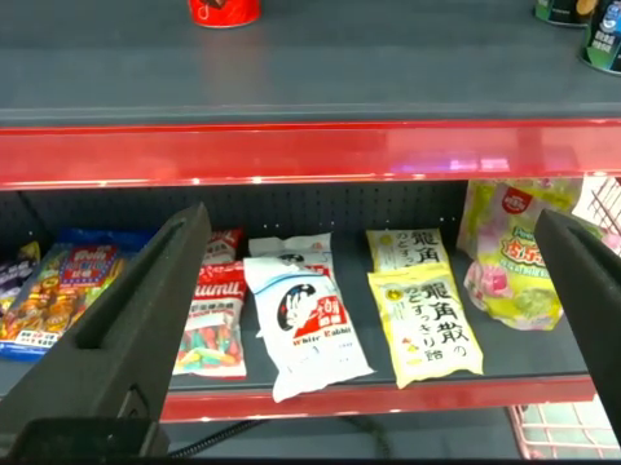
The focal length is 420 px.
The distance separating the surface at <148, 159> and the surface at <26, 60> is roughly seventeen centimetres.
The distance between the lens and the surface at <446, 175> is twenty-eight centimetres.
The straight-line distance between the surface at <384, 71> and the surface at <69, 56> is twenty-six centimetres.
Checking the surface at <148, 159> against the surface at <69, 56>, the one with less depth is the surface at <148, 159>.
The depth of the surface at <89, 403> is seven centimetres.
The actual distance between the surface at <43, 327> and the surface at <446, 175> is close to fifty-seven centimetres.
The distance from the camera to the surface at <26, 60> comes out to thirty-six centimetres.
